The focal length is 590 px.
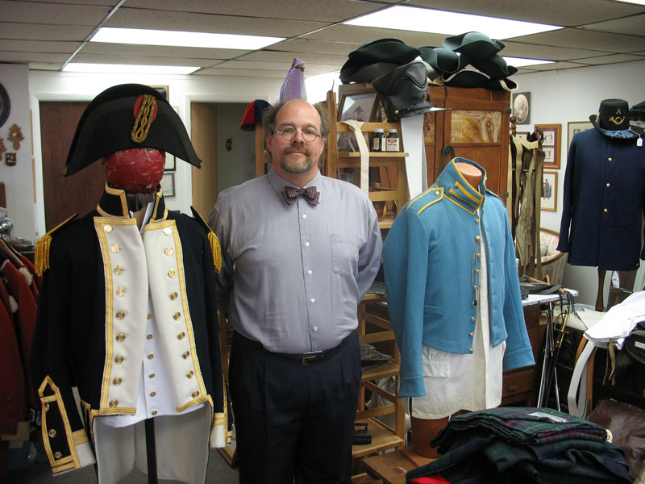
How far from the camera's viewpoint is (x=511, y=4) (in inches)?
127

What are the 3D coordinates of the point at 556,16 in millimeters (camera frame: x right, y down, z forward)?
(1384, -1331, 3484)

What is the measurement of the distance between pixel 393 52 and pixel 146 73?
4.29m

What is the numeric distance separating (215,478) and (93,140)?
81.3 inches

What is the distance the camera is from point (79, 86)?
19.8 ft

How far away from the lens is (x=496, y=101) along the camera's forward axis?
315 cm

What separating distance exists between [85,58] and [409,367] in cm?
442

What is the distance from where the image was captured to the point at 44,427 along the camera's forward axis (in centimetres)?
149

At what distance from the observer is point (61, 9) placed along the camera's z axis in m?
3.19

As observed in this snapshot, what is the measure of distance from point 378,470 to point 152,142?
5.31 ft

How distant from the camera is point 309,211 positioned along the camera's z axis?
196 cm

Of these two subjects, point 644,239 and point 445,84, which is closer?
point 445,84

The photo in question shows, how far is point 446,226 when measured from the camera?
83.7 inches

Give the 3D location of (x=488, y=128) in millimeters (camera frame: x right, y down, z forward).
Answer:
(881, -602, 3135)

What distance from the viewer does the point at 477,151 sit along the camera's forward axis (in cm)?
310

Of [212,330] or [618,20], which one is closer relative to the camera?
[212,330]

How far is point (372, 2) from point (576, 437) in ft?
8.26

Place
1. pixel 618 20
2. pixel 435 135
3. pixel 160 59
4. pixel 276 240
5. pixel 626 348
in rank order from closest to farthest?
pixel 276 240
pixel 626 348
pixel 435 135
pixel 618 20
pixel 160 59

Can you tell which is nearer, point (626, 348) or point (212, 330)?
point (212, 330)

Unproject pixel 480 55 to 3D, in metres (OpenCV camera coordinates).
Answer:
(0.80, -0.94, 2.97)

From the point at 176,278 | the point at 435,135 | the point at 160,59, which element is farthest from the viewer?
the point at 160,59

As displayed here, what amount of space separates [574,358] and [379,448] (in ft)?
4.29

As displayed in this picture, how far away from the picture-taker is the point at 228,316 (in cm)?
202
